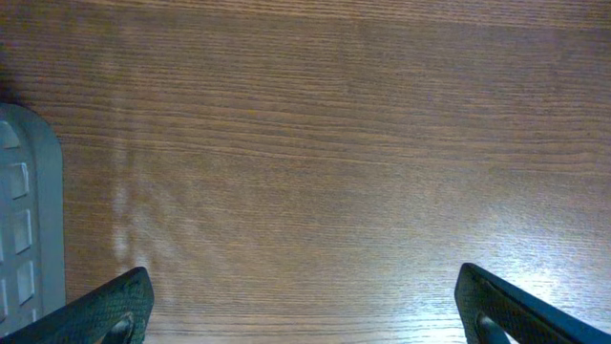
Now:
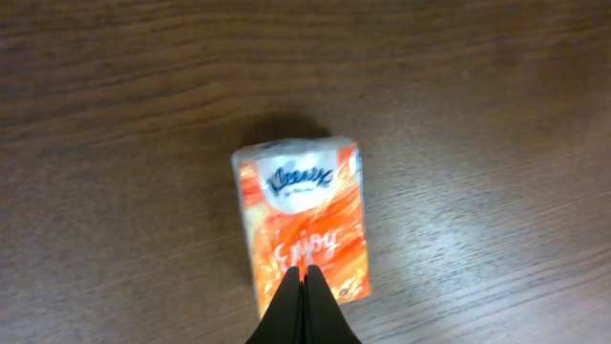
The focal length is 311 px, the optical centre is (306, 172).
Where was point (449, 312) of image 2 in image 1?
out of view
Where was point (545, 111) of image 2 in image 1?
out of view
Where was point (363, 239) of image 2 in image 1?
out of view
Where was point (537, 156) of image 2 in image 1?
out of view
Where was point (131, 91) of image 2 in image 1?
[542, 148]
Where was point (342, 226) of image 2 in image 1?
out of view
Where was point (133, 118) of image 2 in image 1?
[537, 161]
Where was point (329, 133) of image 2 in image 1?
out of view
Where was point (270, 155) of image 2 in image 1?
out of view
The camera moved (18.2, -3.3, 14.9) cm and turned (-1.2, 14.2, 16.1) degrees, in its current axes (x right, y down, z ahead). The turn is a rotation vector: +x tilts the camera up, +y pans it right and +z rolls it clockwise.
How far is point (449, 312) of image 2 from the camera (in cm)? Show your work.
Same point in image 1: out of view, so can't triangulate
Depth by eye ≈ 20.0 cm
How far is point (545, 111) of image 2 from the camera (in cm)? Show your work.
Same point in image 1: out of view, so can't triangulate
Depth by eye ≈ 19.4 cm
